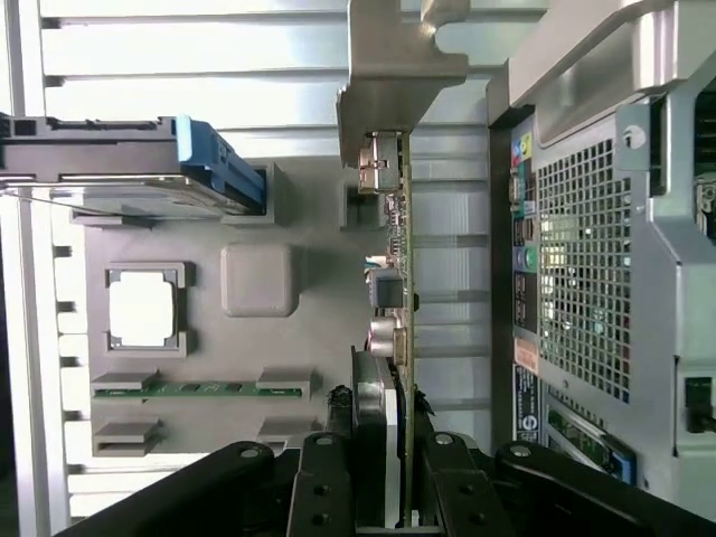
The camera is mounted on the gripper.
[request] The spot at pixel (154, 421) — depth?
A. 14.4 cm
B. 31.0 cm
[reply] B.
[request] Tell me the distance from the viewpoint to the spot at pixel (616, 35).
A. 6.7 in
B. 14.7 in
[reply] A.
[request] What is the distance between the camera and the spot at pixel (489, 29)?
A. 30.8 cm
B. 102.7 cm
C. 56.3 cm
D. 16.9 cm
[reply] A.
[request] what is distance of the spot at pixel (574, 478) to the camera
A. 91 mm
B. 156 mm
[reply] A.
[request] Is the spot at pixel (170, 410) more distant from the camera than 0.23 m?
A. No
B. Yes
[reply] B.
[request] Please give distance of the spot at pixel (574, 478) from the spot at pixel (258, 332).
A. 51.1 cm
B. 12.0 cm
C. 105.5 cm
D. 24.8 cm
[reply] D.
